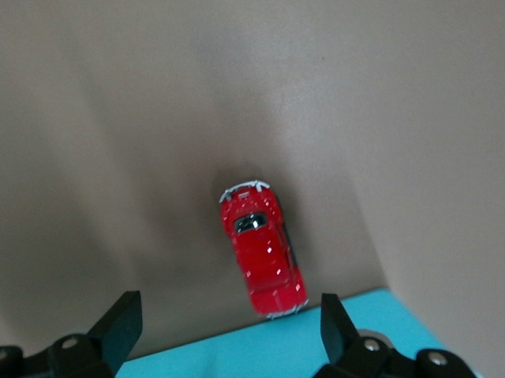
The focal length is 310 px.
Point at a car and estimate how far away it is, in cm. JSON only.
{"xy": [251, 214], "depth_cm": 21.8}
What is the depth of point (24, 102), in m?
0.230
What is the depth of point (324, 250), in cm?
25.3
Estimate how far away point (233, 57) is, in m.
0.221
